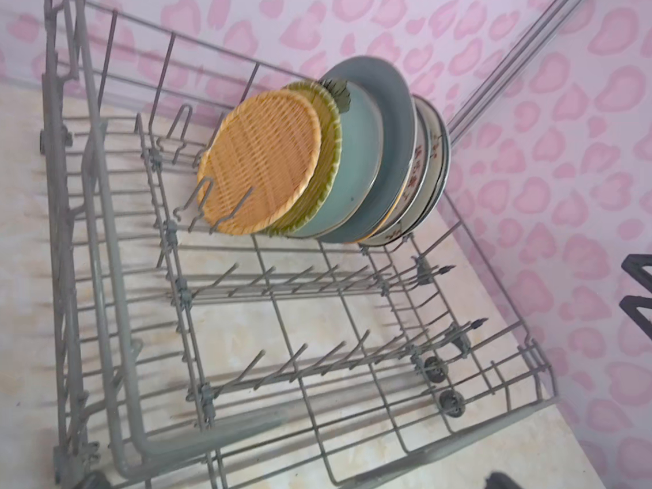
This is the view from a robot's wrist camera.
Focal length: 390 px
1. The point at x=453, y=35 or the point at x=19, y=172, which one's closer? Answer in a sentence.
When the point at x=19, y=172 and the point at x=453, y=35 are compared by distance to the camera, the closer is the point at x=19, y=172.
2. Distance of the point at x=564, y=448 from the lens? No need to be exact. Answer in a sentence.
The distance from the camera to the point at x=564, y=448 is 0.66 metres.
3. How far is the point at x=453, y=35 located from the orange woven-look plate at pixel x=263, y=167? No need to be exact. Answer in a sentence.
The Euclidean distance from the point at x=453, y=35 to the orange woven-look plate at pixel x=263, y=167 measures 0.52 metres.
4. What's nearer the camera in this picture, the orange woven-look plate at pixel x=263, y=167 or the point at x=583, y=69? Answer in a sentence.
Between the orange woven-look plate at pixel x=263, y=167 and the point at x=583, y=69, the one closer to the camera is the orange woven-look plate at pixel x=263, y=167.
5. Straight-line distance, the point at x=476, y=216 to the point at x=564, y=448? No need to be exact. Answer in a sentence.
The distance of the point at x=476, y=216 from the point at x=564, y=448 is about 0.47 metres.
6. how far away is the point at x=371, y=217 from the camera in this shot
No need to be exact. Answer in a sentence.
In camera coordinates, the point at x=371, y=217 has a depth of 0.47 metres.
